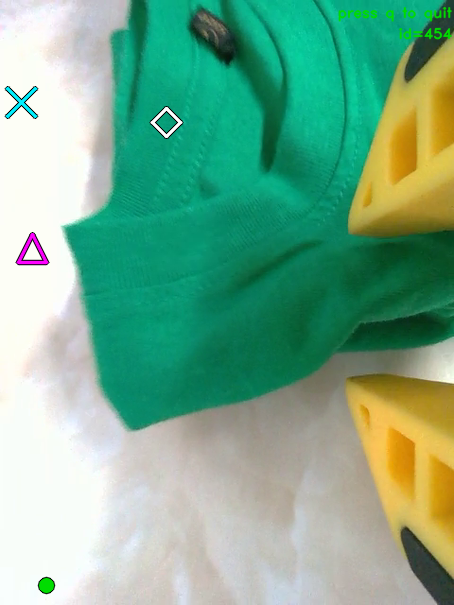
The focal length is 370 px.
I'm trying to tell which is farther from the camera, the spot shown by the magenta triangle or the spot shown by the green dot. The spot shown by the magenta triangle
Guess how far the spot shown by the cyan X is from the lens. 20.9 cm
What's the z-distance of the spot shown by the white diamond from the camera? 11.8 cm
